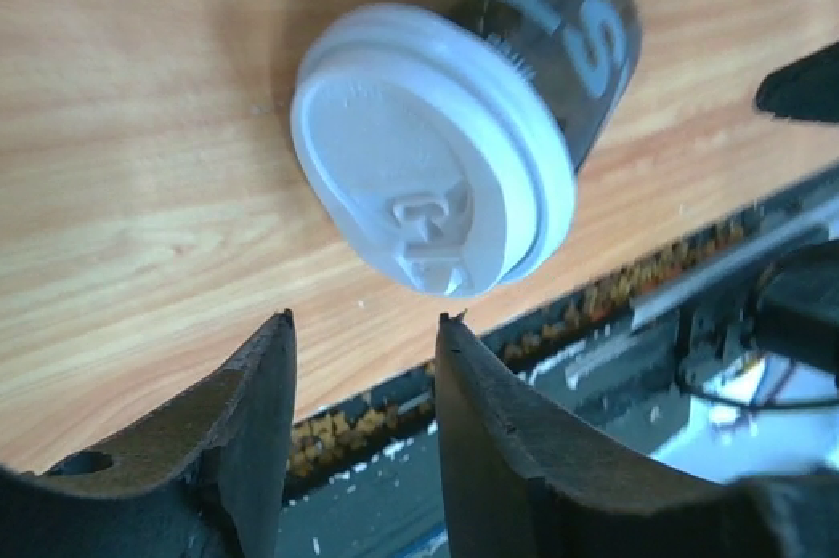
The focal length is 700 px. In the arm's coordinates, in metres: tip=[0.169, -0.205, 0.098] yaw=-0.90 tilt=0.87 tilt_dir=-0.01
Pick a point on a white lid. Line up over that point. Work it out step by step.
White lid: at (427, 138)
Spot straight below the gripper: (199, 247)
Error right in the image ~ 0.031 m
Error up in the image ~ 0.038 m
Image right, in the arm's axes = (cos(yaw), sin(yaw)) = (cos(-0.90), sin(-0.90)) = (0.622, -0.783)
Image up, in the arm's axes = (-sin(yaw), cos(yaw)) = (0.783, 0.622)
Move = error right * image right + error up * image up = 0.031 * (0.622, -0.783) + 0.038 * (0.783, 0.622) = (0.049, -0.001) m
Goal = tip + move = (0.169, -0.205) + (0.049, -0.001) = (0.218, -0.206) m
Length of the move = sqrt(0.049**2 + (-0.001)**2) = 0.049 m
Lined up before moving (within 0.02 m)? 0.049 >= 0.02, so no
